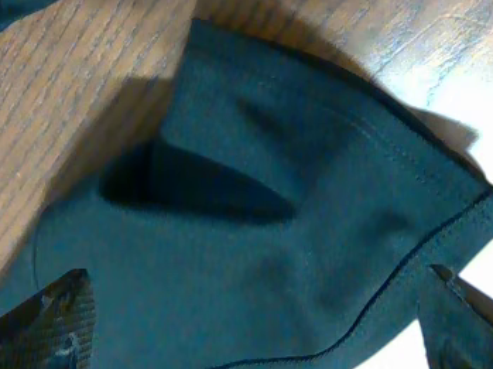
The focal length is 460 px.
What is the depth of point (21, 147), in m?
0.165
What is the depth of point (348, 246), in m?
0.133
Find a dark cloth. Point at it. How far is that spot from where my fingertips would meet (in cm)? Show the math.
Where the fingertips would meet: pixel (251, 305), depth ≈ 9.5 cm
Dark cloth: pixel (259, 231), depth ≈ 12.5 cm
Ahead = object depth - fingertip depth = 12.5 - 9.5 = 3.0 cm
Right of the fingertips ≈ 0.2 cm
Down from the fingertips ≈ -0.9 cm
Total distance = √(ahead² + right² + down²) = √(3.0² + 0.2² + (-0.9)²) = 3.1 cm
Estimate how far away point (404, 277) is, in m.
0.140
